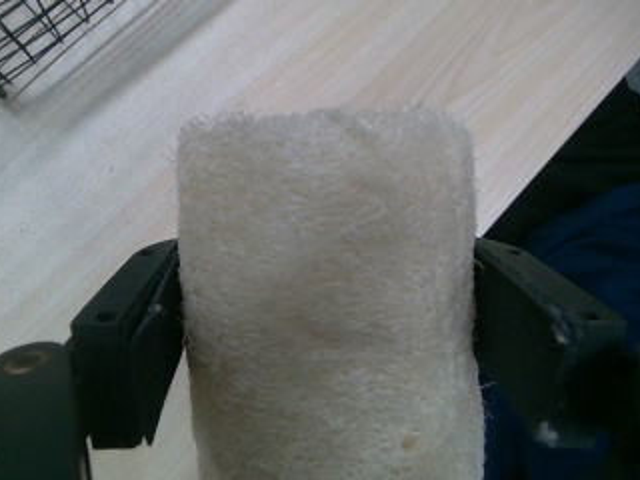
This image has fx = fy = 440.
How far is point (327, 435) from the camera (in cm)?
7.7
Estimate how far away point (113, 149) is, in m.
0.189
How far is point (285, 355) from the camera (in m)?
0.077
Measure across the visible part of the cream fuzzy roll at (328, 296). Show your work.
Actual span ~ 5.7 cm
Opposite edges: (185, 302), (471, 291)
Apparent span = sqrt((471 - 185)**2 + (302 - 291)**2) = 286 px
